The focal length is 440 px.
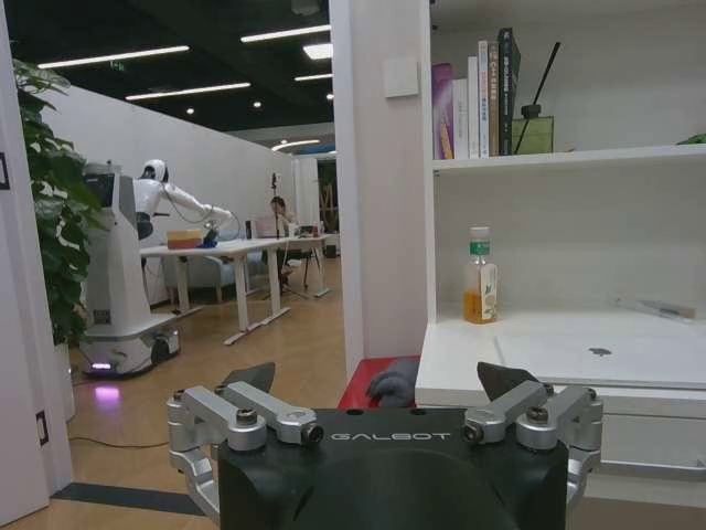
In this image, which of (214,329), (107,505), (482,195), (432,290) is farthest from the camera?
(214,329)

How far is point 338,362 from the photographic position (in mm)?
2905

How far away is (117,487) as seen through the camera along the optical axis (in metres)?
1.640

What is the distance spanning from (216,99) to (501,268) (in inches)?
286.41

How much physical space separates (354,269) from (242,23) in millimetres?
6313

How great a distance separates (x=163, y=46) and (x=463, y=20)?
698.6cm

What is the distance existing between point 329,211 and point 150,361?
3568 millimetres

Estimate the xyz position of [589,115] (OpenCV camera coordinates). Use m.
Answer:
(0.559, -0.366, 1.019)

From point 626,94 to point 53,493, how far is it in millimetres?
2256

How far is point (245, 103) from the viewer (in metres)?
7.150

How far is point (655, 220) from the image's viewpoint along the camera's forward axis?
40.09 inches

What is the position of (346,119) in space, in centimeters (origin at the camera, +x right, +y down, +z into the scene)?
(-1.8, -39.7, 114.3)

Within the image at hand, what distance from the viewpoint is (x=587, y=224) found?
1.050 m

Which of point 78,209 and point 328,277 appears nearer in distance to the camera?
point 78,209

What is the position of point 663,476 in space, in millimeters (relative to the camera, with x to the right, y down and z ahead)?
(399, 266, 554)

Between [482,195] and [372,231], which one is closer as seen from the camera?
[482,195]

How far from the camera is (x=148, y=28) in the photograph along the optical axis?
6.464 m

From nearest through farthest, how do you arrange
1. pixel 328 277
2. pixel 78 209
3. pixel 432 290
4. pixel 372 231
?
pixel 432 290 → pixel 372 231 → pixel 78 209 → pixel 328 277

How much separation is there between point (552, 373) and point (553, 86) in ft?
2.440

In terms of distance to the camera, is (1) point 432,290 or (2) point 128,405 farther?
(2) point 128,405

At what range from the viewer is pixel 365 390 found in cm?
100.4

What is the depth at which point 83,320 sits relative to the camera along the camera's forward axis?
90.05 inches

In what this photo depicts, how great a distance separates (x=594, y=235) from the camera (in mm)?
1051
